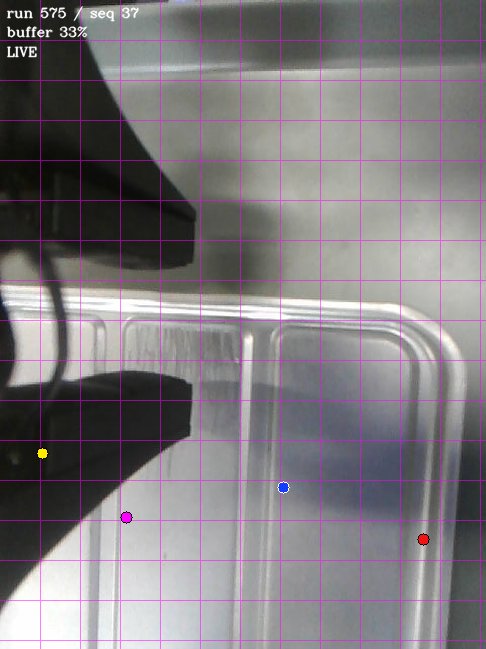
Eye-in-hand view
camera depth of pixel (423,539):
13.8 centimetres
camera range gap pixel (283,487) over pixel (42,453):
7.5 centimetres
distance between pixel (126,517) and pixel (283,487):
5.0 centimetres
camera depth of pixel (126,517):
15.3 centimetres
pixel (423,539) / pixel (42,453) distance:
10.9 centimetres
